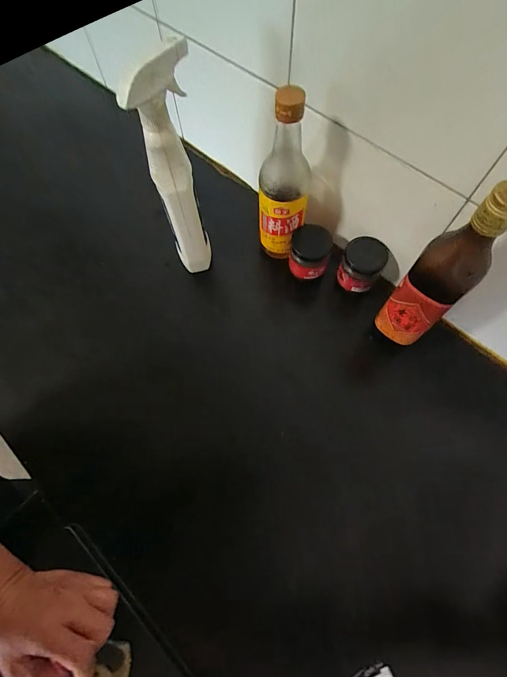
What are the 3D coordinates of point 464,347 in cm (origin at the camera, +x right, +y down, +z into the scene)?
(32.9, 1.4, 52.7)

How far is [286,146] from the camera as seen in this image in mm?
397

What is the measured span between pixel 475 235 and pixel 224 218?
0.419 m

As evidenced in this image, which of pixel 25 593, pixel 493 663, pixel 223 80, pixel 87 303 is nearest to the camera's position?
pixel 25 593

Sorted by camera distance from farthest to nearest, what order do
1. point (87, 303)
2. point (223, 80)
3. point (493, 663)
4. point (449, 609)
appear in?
1. point (87, 303)
2. point (223, 80)
3. point (449, 609)
4. point (493, 663)

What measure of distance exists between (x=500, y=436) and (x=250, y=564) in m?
0.408

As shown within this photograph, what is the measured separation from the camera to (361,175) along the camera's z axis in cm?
42.5

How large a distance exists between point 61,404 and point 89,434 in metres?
0.064

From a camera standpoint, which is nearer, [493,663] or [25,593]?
[25,593]

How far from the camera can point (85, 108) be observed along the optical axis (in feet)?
2.383

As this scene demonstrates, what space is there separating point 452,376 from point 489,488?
0.163m

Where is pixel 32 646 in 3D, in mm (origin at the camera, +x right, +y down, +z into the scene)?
(-204, 284, 311)

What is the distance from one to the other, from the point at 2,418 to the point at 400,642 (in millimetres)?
600

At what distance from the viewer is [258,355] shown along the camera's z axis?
566 mm

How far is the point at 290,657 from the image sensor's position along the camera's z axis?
40.6 cm

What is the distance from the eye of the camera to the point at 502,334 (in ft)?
1.469

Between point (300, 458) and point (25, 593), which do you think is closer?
point (25, 593)

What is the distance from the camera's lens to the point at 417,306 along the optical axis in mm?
384

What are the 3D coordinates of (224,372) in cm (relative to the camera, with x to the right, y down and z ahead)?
(-4.9, 5.7, 57.0)

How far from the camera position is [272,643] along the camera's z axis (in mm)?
416

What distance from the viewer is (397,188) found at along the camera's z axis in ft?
1.328

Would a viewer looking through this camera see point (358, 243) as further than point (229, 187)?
No

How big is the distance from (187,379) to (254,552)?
279 mm
